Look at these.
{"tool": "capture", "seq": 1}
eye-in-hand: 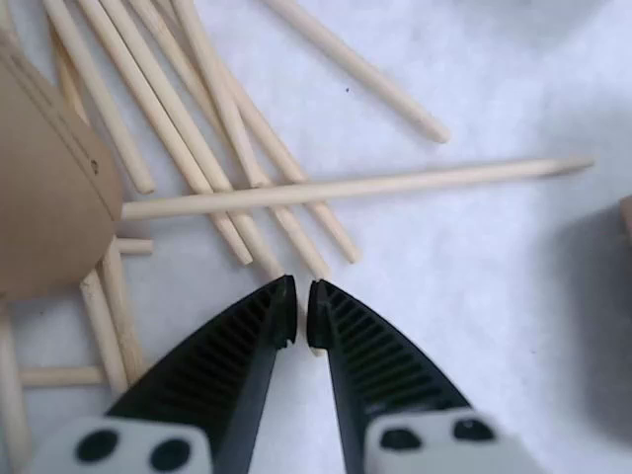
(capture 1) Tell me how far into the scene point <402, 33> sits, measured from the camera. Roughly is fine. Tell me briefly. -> Looks like 15 centimeters.
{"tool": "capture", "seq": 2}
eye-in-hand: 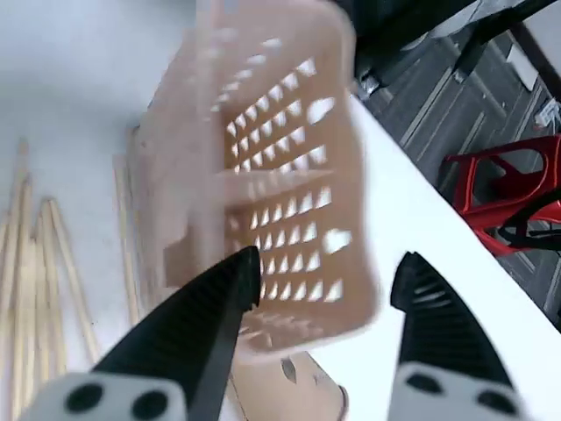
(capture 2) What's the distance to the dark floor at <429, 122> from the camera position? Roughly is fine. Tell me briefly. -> It's roughly 135 centimeters from the lens.
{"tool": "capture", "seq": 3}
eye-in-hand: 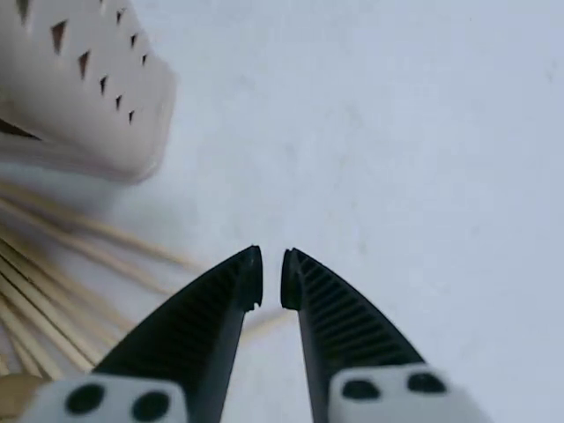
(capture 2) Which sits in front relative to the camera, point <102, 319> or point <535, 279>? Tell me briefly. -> Point <102, 319> is nearer the lens.
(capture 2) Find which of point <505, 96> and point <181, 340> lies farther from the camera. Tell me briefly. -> Point <505, 96> is farther.
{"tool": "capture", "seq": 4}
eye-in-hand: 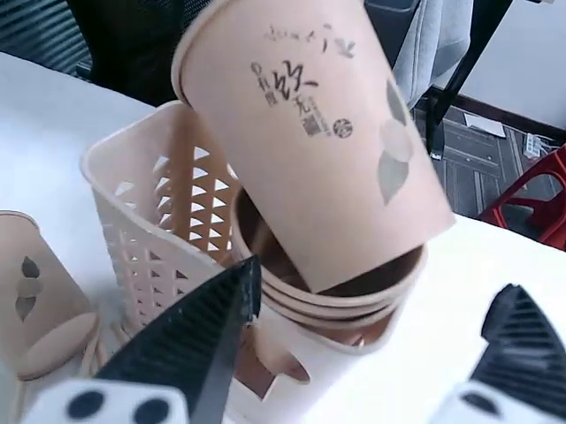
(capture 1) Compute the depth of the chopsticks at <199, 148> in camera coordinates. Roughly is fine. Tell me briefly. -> Its depth is about 14 centimeters.
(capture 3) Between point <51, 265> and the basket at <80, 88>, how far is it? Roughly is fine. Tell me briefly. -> Around 12 centimeters.
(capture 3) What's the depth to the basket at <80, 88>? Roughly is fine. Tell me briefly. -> About 13 centimeters.
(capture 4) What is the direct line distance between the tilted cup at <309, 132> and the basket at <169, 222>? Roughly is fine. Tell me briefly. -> Around 16 centimeters.
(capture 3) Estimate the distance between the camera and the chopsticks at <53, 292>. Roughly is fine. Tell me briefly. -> The chopsticks at <53, 292> sit about 21 centimeters away.
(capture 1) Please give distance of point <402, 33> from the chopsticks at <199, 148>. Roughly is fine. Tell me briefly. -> About 8 centimeters apart.
